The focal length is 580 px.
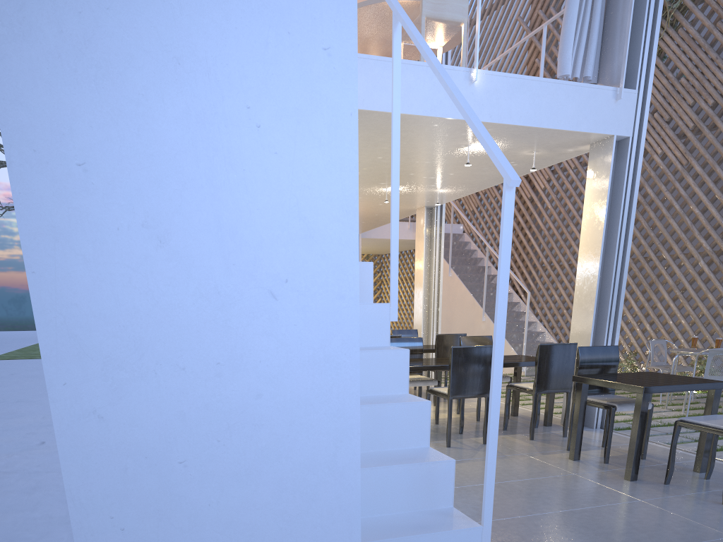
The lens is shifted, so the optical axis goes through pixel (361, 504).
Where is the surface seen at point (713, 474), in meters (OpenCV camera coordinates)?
(1.24, -0.11, 2.04)

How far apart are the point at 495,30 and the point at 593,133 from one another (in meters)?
4.31

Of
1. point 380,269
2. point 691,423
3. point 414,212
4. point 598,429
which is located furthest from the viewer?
point 380,269

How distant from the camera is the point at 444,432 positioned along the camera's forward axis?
2.74 m

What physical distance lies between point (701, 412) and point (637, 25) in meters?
1.84

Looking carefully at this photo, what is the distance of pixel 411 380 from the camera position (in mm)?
2824

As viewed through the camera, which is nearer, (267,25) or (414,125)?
(267,25)

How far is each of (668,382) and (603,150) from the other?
1.20 meters

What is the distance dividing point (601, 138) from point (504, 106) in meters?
0.51

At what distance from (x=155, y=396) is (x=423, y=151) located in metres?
2.76

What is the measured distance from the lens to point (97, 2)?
29cm

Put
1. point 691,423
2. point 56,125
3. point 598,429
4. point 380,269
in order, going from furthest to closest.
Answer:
point 380,269 > point 598,429 > point 691,423 > point 56,125

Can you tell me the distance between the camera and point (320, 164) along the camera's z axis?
0.35 meters

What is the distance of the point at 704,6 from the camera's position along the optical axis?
3.75 meters

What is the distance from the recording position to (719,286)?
3859 mm

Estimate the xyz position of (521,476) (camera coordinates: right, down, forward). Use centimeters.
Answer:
(56, -10, 203)

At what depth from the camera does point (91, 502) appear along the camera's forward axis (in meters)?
0.36

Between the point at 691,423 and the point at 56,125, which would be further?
the point at 691,423

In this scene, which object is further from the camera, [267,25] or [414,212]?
[414,212]

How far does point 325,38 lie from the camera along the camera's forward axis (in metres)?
0.33

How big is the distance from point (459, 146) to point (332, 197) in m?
2.62

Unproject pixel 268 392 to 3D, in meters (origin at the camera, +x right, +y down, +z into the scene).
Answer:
(-0.06, -0.07, 0.38)

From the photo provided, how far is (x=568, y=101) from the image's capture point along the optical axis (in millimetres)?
2278
